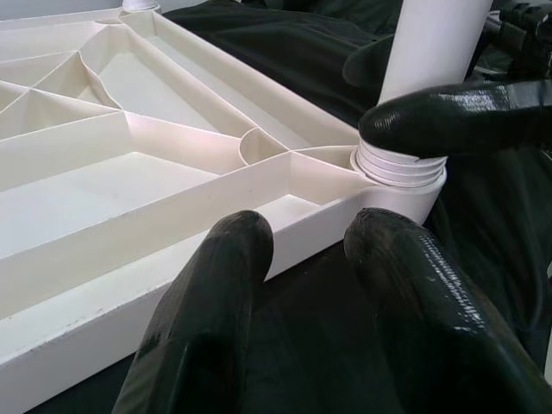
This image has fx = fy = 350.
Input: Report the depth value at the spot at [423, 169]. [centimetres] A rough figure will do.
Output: 14 cm
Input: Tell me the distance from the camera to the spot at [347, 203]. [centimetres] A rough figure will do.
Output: 14 cm
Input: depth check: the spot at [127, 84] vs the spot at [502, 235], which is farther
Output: the spot at [127, 84]
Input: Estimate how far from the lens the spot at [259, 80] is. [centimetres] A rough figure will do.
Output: 24 cm
